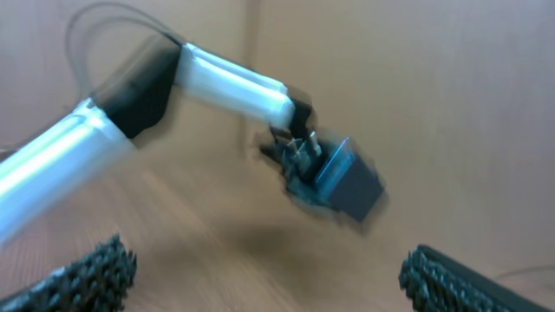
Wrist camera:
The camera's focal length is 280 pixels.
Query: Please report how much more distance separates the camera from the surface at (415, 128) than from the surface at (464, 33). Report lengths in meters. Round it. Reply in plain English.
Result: The surface at (415, 128) is 0.09 meters farther back.
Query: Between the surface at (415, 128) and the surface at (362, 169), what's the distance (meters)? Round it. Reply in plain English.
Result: Best guess: 0.34 meters.
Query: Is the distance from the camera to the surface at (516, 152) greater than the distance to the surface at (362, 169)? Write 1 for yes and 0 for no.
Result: 1
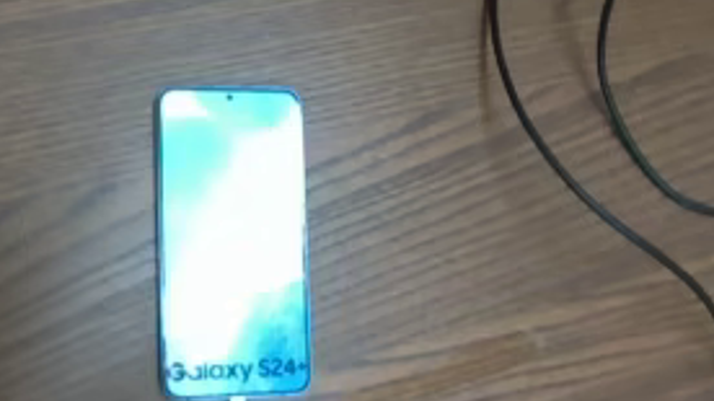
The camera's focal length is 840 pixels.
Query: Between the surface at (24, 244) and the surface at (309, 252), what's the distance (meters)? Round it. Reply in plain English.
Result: Best guess: 0.15 meters.
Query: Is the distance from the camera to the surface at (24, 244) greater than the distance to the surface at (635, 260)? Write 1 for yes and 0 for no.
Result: 0
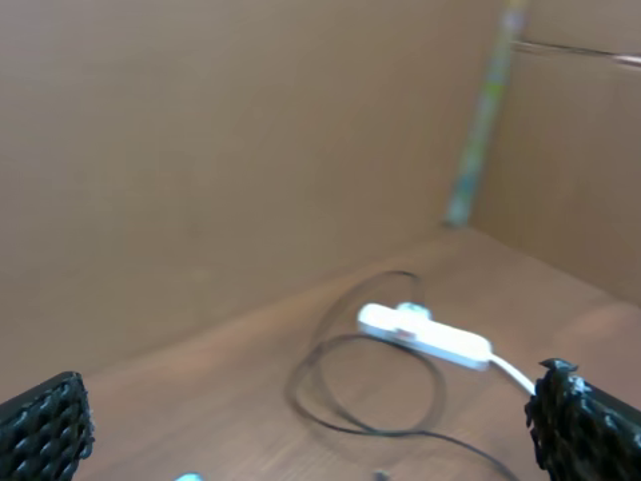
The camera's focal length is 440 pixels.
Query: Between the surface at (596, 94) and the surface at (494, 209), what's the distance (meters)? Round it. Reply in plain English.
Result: Best guess: 0.33 meters.
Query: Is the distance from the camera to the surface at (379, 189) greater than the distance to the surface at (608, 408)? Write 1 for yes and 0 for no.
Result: 1
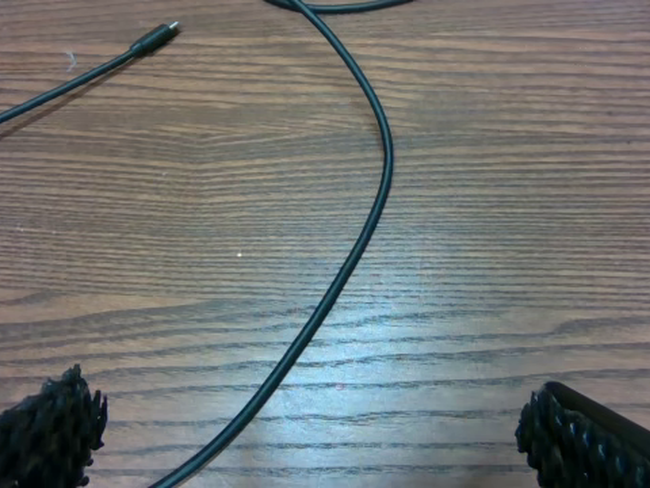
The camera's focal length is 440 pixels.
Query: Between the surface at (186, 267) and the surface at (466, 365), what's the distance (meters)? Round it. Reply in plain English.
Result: Best guess: 0.13 meters.
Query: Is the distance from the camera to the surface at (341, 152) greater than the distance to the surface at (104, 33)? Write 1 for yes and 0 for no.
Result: 0
